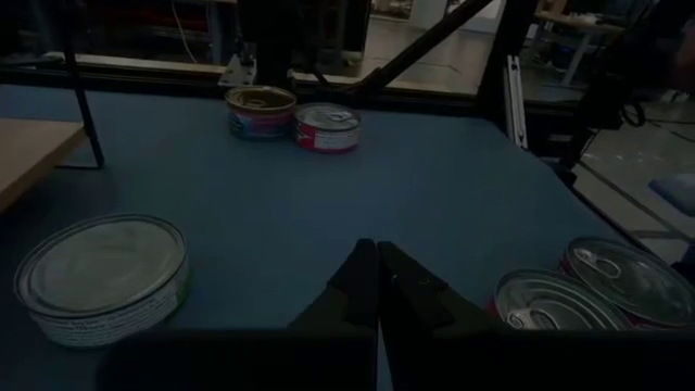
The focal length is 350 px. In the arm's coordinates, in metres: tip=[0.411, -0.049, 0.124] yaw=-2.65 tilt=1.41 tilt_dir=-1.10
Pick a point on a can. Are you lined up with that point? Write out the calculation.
Can: at (102, 277)
Spot straight below the gripper: below the picture
Gap right in the picture ≈ -0.140 m
Gap up in the picture ≈ 0.063 m
Picture right, in the arm's axes = (cos(yaw), sin(yaw)) = (cos(-2.65), sin(-2.65)) = (-0.882, -0.472)
Picture up, in the arm's axes = (-sin(yaw), cos(yaw)) = (0.472, -0.882)
Move = gap right × picture right + gap up × picture up = -0.140 × (-0.882, -0.472) + 0.063 × (0.472, -0.882) = (0.153, 0.011) m
Target = tip + move = (0.411, -0.049) + (0.153, 0.011) = (0.564, -0.038) m
Distance to move = √(0.153² + 0.011²) = 0.153 m
Lined up (within 0.02 m)? 0.153 ≥ 0.02, so no
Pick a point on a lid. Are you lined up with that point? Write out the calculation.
Lid: at (544, 302)
Spot straight below the gripper: below the picture
Gap right in the picture ≈ 0.127 m
Gap up in the picture ≈ 0.080 m
Picture right, in the arm's axes = (cos(yaw), sin(yaw)) = (cos(-2.65), sin(-2.65)) = (-0.882, -0.472)
Picture up, in the arm's axes = (-sin(yaw), cos(yaw)) = (0.472, -0.882)
Move = gap right × picture right + gap up × picture up = 0.127 × (-0.882, -0.472) + 0.080 × (0.472, -0.882) = (-0.074, -0.131) m
Target = tip + move = (0.411, -0.049) + (-0.074, -0.131) = (0.337, -0.180) m
Distance to move = √((-0.074)² + (-0.131)²) = 0.150 m
Lined up (within 0.02 m)? 0.150 ≥ 0.02, so no
